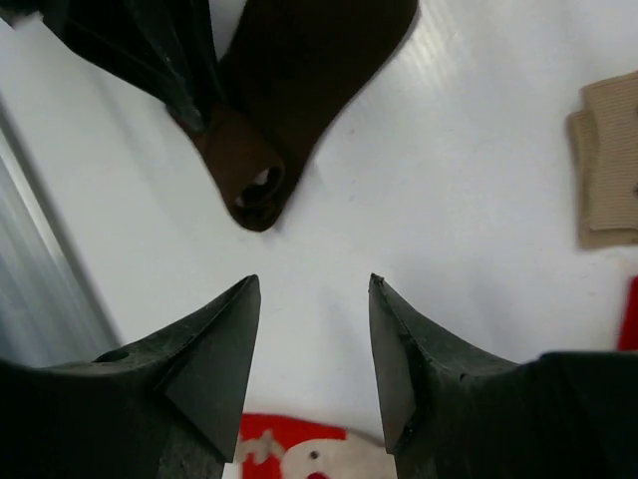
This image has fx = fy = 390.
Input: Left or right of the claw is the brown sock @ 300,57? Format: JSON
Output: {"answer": "left"}
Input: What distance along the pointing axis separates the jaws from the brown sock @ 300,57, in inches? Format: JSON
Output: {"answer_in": 5.9}
